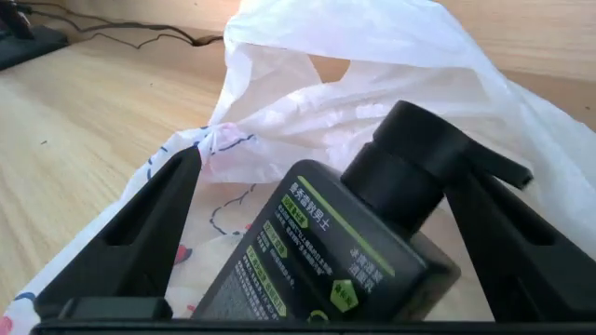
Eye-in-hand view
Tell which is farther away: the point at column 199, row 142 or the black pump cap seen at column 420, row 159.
The point at column 199, row 142
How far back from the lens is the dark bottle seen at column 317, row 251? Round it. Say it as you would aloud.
Ten centimetres
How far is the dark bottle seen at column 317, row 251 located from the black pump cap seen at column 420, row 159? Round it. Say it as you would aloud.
Four centimetres
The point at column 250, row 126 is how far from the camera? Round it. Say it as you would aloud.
Twenty-one centimetres
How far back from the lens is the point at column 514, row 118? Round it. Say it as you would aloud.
Twelve centimetres
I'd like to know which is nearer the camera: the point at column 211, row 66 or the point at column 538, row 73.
The point at column 538, row 73
